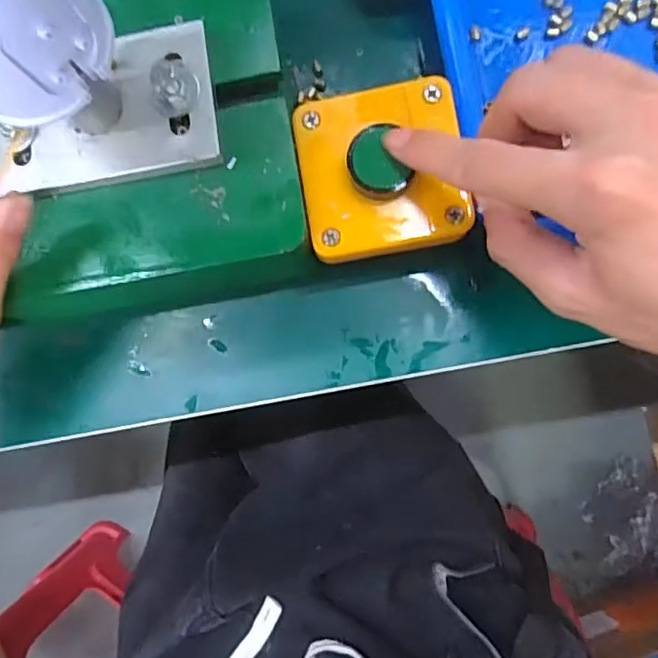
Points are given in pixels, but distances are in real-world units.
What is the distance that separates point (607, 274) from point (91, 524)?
1018 millimetres

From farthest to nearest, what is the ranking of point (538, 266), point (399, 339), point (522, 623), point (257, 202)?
point (522, 623), point (399, 339), point (257, 202), point (538, 266)

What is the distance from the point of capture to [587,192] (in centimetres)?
17.4

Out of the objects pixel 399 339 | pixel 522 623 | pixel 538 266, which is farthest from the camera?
pixel 522 623

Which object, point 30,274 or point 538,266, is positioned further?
point 30,274

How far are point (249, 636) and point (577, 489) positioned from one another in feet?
2.224

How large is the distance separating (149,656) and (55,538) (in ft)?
2.145

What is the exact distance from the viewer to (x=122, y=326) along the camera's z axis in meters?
0.301

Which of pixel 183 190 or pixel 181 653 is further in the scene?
pixel 181 653

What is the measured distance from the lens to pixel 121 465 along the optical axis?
100.2 cm

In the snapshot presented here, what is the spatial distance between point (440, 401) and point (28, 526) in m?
0.749

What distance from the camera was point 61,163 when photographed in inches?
9.28

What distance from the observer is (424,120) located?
247 millimetres

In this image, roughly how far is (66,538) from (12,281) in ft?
2.971

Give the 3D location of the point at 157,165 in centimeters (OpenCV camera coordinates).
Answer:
(-7.2, -6.8, 23.7)

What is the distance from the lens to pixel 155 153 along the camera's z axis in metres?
0.236

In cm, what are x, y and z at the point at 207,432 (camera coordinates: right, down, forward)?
(-13.3, 11.1, 62.8)

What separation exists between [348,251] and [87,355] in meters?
0.153

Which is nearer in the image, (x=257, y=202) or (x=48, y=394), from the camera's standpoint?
(x=257, y=202)

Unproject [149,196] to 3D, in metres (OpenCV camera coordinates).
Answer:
(-0.078, -0.058, 0.245)

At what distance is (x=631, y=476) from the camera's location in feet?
3.105

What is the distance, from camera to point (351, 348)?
295 millimetres

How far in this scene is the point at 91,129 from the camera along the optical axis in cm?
23.5
